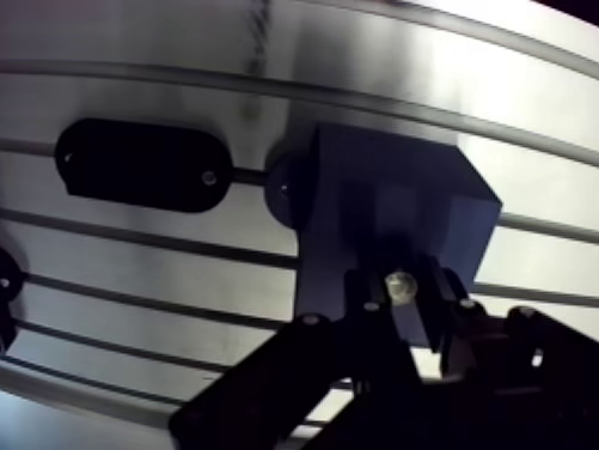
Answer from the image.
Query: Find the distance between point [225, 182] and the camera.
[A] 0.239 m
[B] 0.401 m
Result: [A]
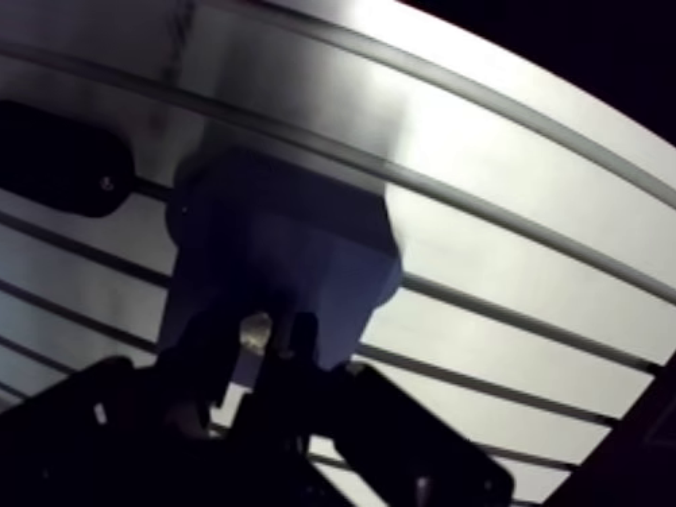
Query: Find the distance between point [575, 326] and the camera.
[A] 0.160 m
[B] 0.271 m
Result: [B]
